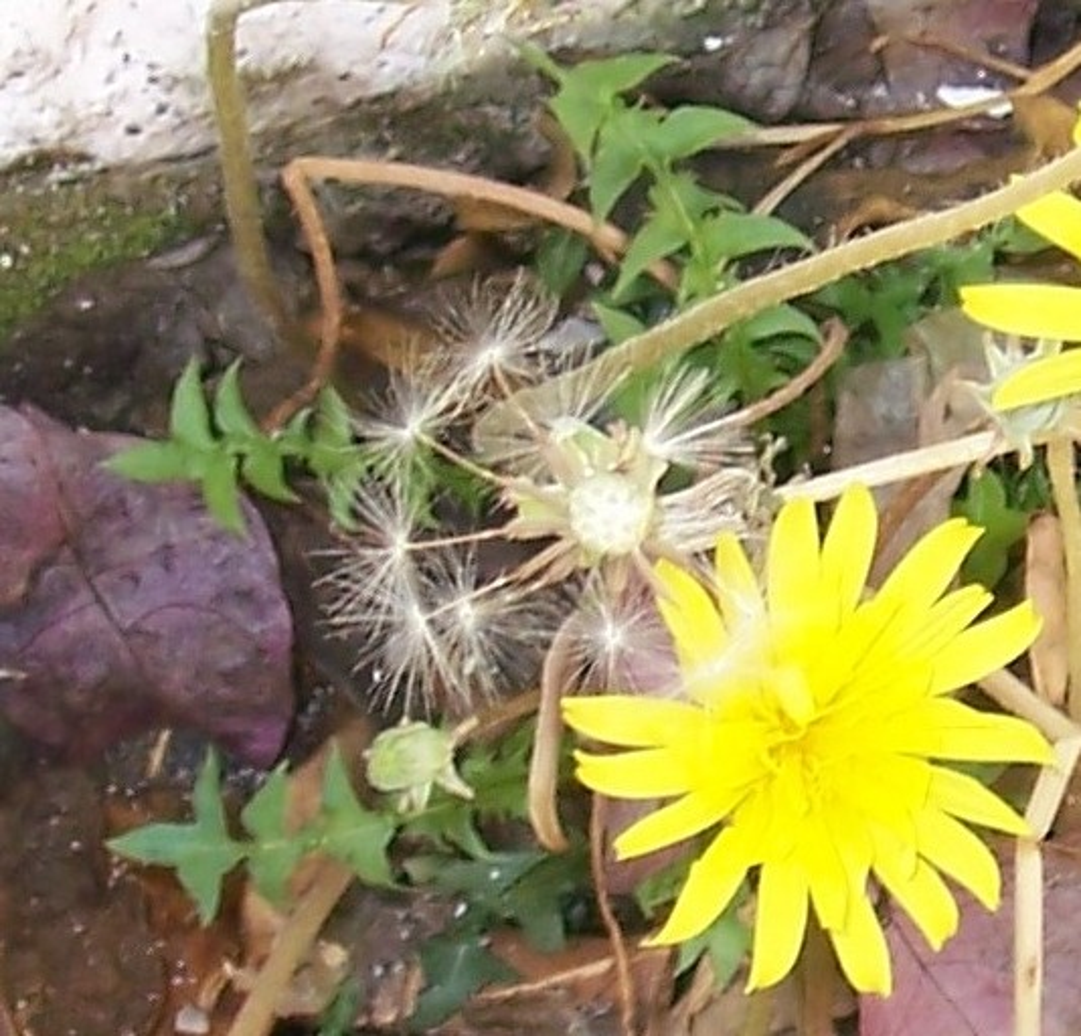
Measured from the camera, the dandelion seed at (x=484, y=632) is 24 cm away.
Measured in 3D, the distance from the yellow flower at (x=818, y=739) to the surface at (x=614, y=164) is 5 cm.
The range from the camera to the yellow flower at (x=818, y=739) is 23 cm.
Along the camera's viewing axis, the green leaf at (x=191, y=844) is 25 cm out.
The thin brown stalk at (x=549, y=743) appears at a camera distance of 24 cm.
